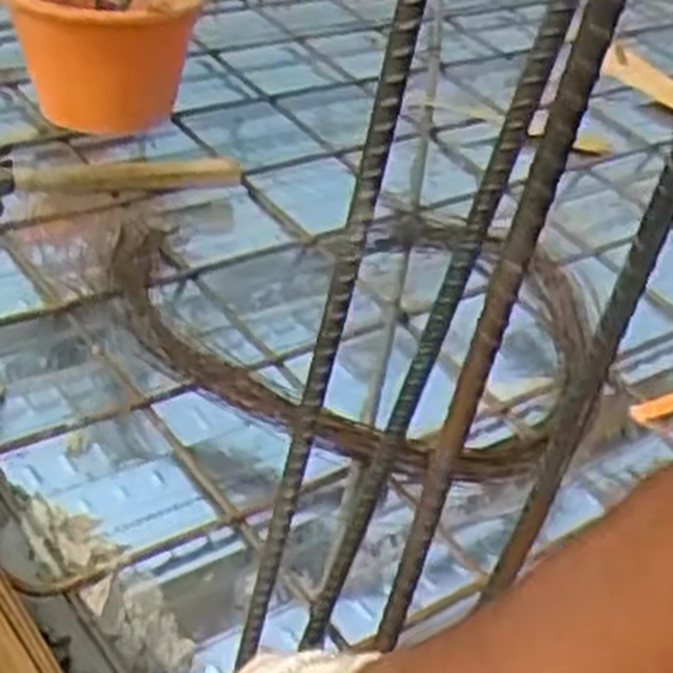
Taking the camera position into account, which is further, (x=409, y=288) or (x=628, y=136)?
(x=628, y=136)

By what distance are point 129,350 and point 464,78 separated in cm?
95.9

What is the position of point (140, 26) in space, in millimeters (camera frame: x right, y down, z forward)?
(-225, -356, 1257)

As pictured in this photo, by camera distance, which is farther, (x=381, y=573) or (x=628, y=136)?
(x=628, y=136)

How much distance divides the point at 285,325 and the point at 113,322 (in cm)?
23.3

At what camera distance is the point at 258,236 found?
1.294 m

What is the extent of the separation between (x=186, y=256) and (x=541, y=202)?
2.928 ft

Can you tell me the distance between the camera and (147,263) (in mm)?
1130

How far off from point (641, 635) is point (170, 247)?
36.37 inches

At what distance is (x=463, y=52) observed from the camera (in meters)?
1.861

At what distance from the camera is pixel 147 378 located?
3.468 feet

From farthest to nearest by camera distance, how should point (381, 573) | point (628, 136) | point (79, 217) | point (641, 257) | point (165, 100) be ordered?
point (628, 136) → point (165, 100) → point (79, 217) → point (381, 573) → point (641, 257)

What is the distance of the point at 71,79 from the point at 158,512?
68.5 cm

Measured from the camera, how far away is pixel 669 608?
317 millimetres

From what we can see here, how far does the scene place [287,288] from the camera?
126.3cm

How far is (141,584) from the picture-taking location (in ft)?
2.702

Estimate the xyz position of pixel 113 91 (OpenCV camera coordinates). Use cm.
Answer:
(-27.9, -30.7, 136.9)

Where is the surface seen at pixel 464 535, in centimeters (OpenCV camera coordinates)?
(11.6, 18.0, 99.2)

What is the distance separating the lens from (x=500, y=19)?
2042mm

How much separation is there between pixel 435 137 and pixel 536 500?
3.675 feet

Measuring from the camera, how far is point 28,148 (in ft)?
4.319

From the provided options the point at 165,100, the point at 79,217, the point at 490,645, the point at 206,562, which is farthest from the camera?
the point at 165,100

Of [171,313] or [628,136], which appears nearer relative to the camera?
[171,313]
